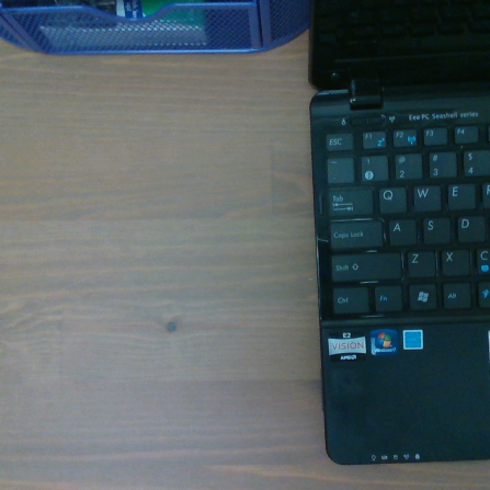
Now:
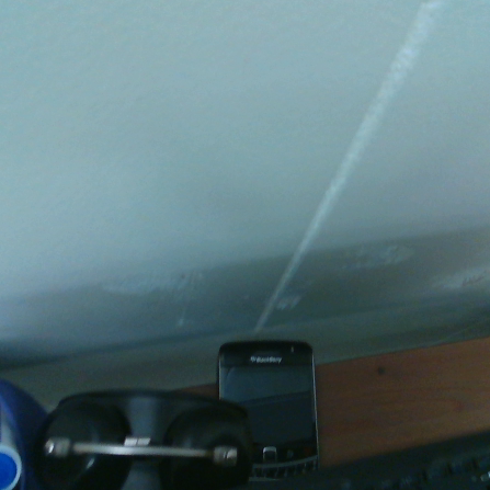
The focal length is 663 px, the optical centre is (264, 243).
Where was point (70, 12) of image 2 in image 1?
out of view
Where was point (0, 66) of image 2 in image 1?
out of view
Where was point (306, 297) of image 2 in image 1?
out of view
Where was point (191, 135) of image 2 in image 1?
out of view
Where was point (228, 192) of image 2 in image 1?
out of view
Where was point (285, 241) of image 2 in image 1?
out of view
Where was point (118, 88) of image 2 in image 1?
out of view
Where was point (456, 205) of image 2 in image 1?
out of view
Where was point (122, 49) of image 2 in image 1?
out of view
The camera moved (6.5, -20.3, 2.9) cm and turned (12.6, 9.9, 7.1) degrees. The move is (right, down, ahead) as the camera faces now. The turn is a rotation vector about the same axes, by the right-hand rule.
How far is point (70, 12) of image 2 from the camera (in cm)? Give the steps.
Same point in image 1: out of view, so can't triangulate
Estimated depth ≈ 11.8 cm
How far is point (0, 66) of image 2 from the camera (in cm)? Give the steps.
Same point in image 1: out of view, so can't triangulate
Estimated depth ≈ 12.8 cm
